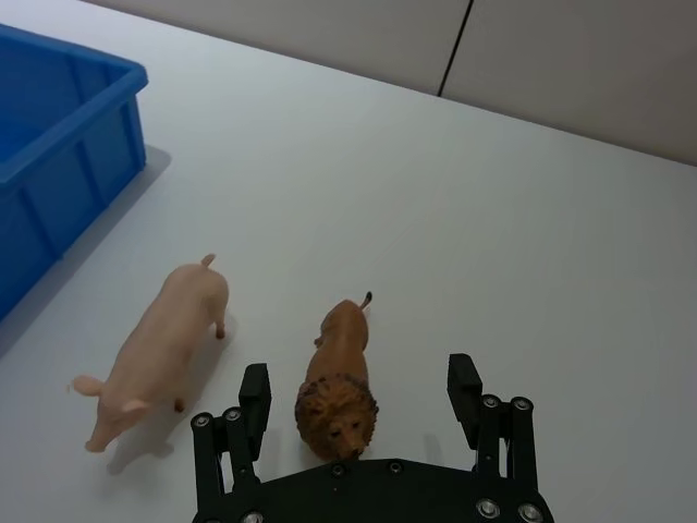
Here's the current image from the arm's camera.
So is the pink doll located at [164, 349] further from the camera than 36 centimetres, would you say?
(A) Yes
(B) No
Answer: B
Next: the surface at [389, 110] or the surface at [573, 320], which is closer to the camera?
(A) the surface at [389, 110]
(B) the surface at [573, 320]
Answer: B
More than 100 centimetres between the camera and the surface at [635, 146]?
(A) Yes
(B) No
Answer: B
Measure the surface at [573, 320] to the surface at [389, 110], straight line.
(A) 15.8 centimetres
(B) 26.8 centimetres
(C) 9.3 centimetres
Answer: B
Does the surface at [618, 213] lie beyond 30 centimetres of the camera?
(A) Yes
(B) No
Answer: A
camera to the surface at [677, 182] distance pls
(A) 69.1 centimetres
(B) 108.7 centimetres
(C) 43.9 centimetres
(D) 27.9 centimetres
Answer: C
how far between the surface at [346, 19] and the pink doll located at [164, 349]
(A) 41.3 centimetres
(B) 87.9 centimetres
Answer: A
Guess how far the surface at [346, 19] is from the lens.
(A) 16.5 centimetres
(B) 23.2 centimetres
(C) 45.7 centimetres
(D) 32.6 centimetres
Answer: C
